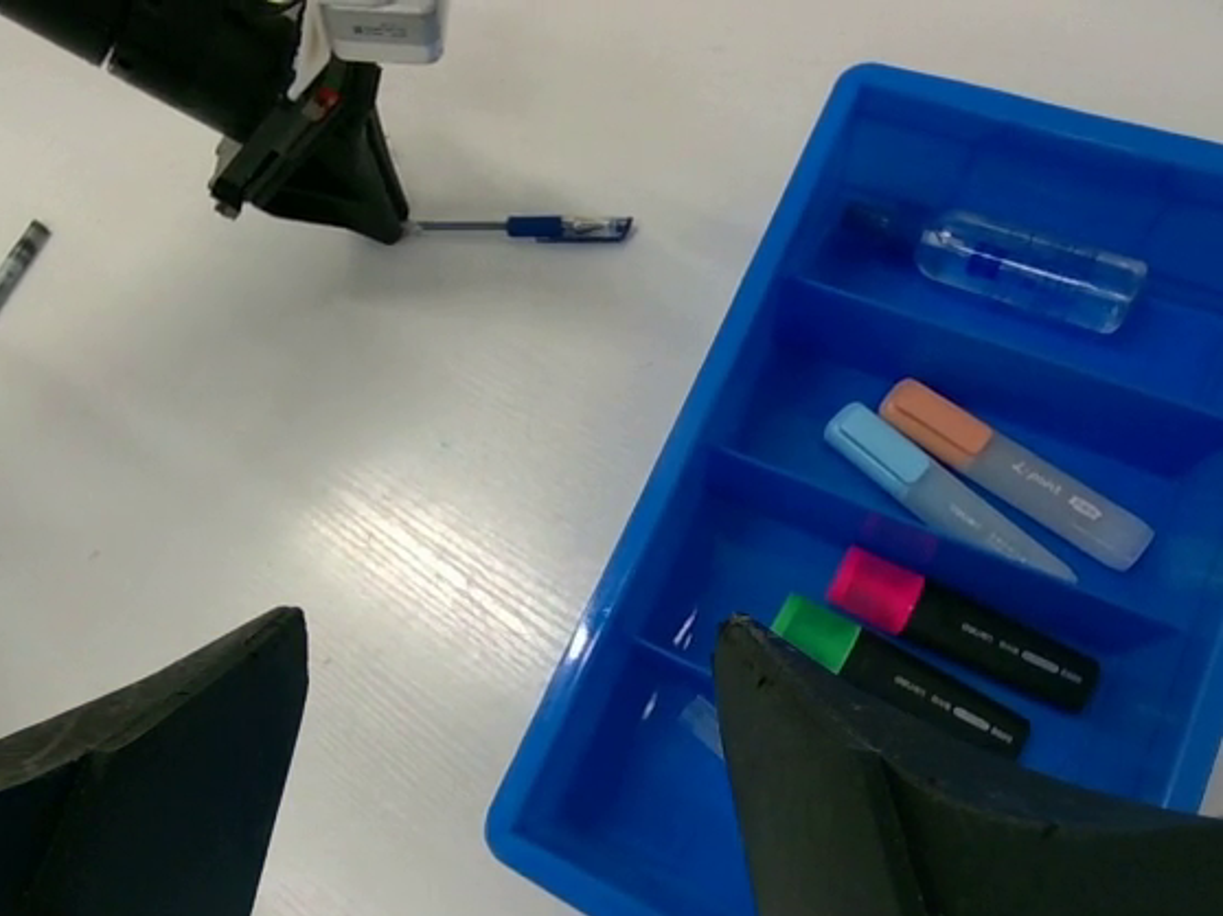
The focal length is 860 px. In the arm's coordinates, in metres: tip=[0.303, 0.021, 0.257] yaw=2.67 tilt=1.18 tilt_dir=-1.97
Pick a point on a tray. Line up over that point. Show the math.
Tray: pixel (632, 765)
Going straight down, the gripper lands at: (616, 726)
Offset right in the picture ≈ 0.006 m
Offset up in the picture ≈ -0.016 m
Picture right, in the arm's axes = (cos(yaw), sin(yaw)) = (cos(2.67), sin(2.67)) = (-0.891, 0.454)
Picture up, in the arm's axes = (-sin(yaw), cos(yaw)) = (-0.454, -0.891)
Move = offset right × picture right + offset up × picture up = 0.006 × (-0.891, 0.454) + (-0.016) × (-0.454, -0.891) = (0.002, 0.017) m
Goal = tip + move = (0.303, 0.021) + (0.002, 0.017) = (0.305, 0.038) m
Length of the move = √(0.002² + 0.017²) = 0.017 m
Lined up before moving (within 0.02 m)? 0.017 < 0.02, so yes
